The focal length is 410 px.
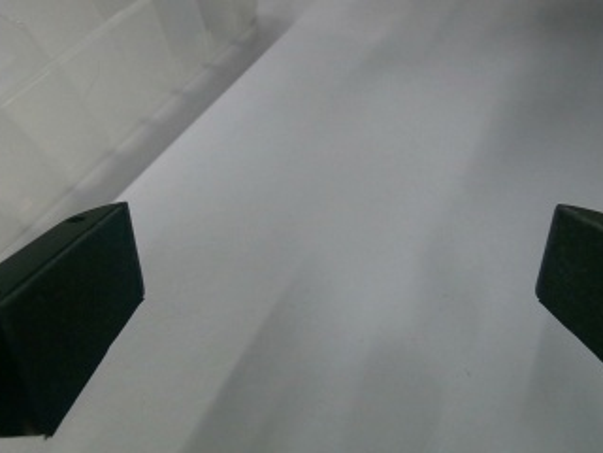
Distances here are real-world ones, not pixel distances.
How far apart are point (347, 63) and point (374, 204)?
0.316 ft

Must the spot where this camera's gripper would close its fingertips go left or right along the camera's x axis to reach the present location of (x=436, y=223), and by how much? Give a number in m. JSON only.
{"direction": "right", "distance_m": 0.038}

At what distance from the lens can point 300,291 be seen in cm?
14.3

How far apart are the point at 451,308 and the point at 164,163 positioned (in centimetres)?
13.7

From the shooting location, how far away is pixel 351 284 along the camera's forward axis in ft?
0.465

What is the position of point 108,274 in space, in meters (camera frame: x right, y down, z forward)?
(-0.033, 0.008, 0.071)

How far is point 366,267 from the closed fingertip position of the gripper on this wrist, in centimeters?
3.7

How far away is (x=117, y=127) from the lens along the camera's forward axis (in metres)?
0.192

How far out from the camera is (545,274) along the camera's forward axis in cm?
9.0

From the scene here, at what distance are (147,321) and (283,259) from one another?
5.2cm

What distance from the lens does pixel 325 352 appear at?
0.129 meters

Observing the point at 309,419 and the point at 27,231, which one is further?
the point at 27,231

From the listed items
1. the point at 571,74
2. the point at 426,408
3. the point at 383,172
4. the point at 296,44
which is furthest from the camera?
the point at 296,44

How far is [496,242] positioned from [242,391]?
10.0cm

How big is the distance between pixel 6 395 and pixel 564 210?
0.332ft

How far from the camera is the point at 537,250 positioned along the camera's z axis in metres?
0.140

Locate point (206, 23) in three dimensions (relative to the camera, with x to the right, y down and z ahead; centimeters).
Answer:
(-4.9, -10.5, 21.2)

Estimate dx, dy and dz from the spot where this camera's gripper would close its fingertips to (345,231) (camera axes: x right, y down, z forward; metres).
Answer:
(0.004, 0.000, 0.044)

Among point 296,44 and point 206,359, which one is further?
point 296,44

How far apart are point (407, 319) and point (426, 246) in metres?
0.030

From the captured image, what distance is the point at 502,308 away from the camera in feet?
0.426

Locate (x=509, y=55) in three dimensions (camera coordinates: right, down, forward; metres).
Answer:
(0.106, -0.087, 0.205)

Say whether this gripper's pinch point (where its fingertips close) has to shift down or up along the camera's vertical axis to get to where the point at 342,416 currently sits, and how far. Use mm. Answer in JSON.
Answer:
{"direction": "down", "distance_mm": 53}

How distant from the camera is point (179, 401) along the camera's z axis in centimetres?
12.6

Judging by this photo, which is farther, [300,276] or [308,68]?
[308,68]

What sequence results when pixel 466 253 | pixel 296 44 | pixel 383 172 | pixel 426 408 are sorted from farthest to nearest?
pixel 296 44, pixel 383 172, pixel 466 253, pixel 426 408

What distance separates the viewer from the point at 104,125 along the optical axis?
0.185 m
